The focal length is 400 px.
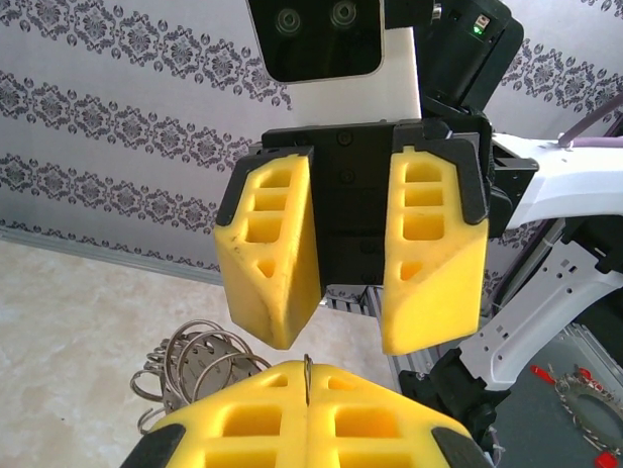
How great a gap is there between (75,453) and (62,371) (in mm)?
109

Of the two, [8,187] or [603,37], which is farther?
[8,187]

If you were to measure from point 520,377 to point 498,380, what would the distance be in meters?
0.333

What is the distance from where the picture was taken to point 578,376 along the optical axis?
2.612 ft

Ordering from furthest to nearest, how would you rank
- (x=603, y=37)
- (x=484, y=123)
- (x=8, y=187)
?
(x=8, y=187) > (x=603, y=37) > (x=484, y=123)

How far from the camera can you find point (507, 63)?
0.224m

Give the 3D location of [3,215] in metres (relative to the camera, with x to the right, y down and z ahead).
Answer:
(-0.553, -0.033, 0.697)

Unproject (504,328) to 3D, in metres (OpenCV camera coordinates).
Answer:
(0.228, 0.111, 0.469)

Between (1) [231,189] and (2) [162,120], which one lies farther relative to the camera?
(2) [162,120]

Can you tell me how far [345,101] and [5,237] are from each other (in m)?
0.732

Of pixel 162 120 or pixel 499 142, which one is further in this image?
pixel 162 120

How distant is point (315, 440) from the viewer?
0.201ft

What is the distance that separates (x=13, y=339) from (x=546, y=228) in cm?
89.8

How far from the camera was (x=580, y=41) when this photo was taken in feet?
1.982

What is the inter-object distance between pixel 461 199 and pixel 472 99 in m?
0.146

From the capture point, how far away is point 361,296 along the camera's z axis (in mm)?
826

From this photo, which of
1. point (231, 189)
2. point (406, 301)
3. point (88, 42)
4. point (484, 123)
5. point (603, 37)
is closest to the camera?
point (406, 301)

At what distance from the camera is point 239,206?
120 millimetres

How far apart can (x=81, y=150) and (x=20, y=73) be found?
13.0cm

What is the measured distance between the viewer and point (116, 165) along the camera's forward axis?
66.1 cm

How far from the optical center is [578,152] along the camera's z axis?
0.311 m

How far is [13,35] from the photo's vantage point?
54.8 cm

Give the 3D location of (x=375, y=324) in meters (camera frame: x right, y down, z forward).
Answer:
(0.118, 0.169, 0.739)
